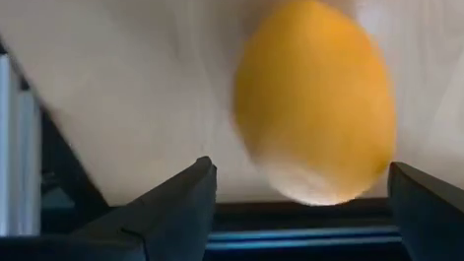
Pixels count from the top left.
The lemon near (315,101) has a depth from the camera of 9 cm.
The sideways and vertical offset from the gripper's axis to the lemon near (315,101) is 0 cm to the right and 3 cm up.
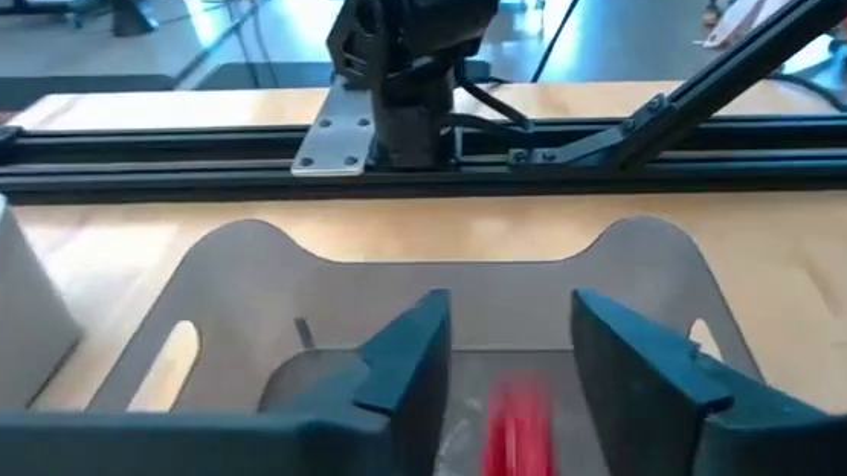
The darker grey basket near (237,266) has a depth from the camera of 20 cm.
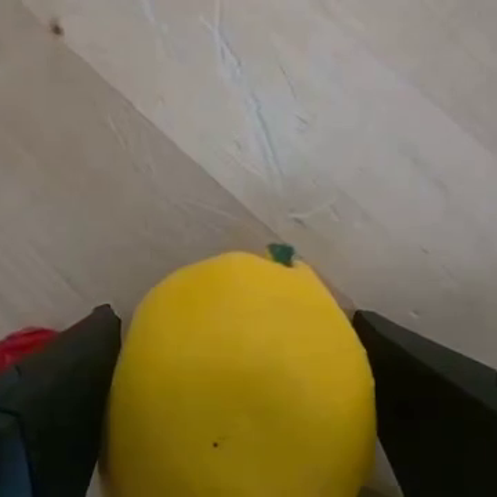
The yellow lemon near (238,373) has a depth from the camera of 7 cm.
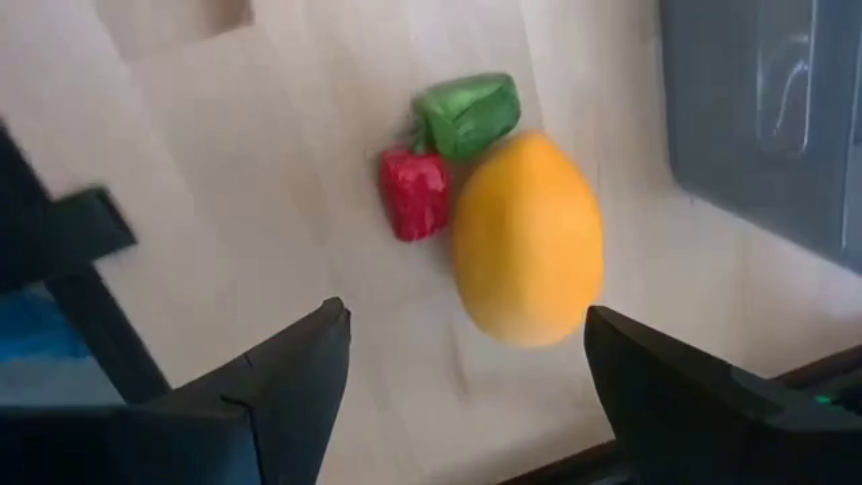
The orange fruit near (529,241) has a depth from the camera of 13 cm.
